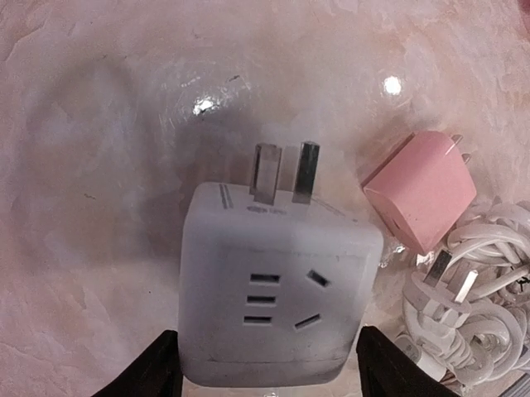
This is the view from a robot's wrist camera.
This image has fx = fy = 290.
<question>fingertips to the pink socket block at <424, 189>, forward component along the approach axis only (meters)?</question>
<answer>Something like 0.038m.</answer>
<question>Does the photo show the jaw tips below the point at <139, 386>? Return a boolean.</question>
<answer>False.</answer>
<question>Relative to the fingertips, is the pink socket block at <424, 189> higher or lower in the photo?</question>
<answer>The pink socket block at <424, 189> is higher in the photo.</answer>
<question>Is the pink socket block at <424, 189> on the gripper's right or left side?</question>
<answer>Right for the pink socket block at <424, 189>.</answer>
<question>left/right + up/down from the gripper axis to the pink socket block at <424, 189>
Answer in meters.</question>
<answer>You'd move 0.065m right and 0.042m up.</answer>
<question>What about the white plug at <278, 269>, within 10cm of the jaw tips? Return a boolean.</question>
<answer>True</answer>
